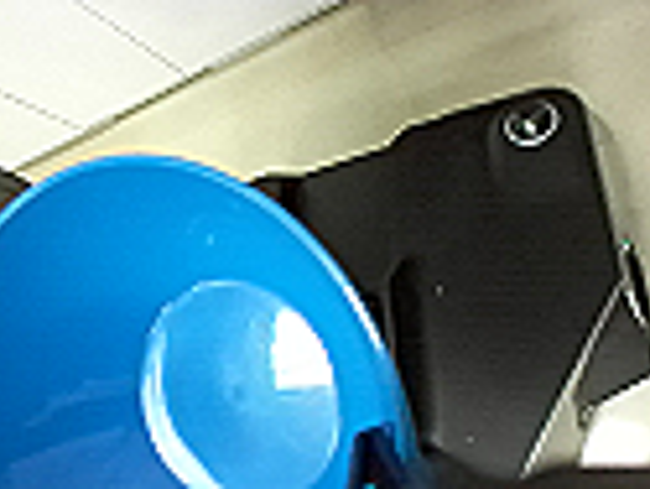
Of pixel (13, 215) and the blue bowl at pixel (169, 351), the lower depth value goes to pixel (13, 215).
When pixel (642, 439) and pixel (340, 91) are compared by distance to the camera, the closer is pixel (642, 439).
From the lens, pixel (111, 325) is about 8.1 inches away.
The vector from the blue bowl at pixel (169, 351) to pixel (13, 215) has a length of 3.4 inches.
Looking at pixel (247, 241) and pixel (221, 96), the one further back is pixel (221, 96).
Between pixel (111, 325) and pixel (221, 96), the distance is 45.1 inches.
